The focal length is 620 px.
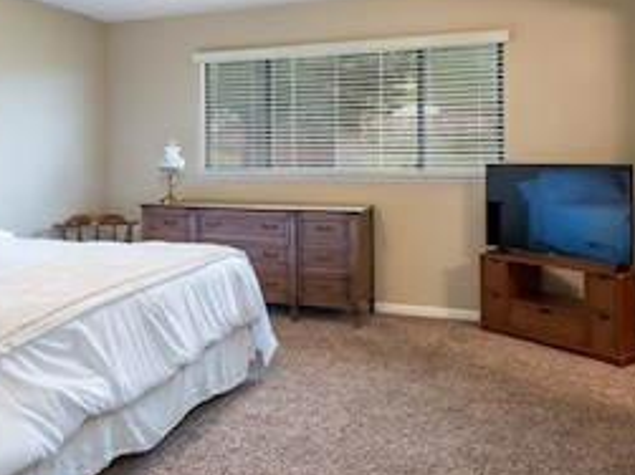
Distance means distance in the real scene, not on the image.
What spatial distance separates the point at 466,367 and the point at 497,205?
1208 millimetres

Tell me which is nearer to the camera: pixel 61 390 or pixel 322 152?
pixel 61 390

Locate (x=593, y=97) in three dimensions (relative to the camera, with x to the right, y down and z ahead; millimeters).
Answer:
(1842, -996, 4417)

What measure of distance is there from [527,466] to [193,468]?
127 cm

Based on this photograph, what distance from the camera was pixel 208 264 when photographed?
310 centimetres

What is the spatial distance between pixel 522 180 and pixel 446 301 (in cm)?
110

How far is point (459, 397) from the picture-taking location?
3.30m

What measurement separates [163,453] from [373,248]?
2671mm

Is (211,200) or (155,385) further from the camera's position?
(211,200)

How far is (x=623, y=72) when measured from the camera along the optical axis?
4337 millimetres

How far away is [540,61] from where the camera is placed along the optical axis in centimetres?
447

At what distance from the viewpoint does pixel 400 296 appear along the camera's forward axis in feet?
16.3

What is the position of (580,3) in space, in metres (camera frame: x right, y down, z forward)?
(1.77, -1.63, 4.34)

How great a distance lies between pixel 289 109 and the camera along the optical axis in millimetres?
5047

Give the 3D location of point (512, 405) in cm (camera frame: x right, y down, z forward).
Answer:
(89, 76, 321)

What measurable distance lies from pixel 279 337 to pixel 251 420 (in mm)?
1339

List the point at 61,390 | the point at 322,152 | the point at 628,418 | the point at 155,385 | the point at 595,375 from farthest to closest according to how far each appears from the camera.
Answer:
the point at 322,152 → the point at 595,375 → the point at 628,418 → the point at 155,385 → the point at 61,390

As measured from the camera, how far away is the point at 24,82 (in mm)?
4433

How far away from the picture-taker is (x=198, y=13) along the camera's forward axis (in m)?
5.07

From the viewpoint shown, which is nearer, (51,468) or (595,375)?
(51,468)

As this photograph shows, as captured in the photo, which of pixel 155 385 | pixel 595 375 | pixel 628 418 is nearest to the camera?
pixel 155 385

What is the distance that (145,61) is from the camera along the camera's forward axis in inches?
208

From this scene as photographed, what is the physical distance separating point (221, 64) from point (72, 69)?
127cm
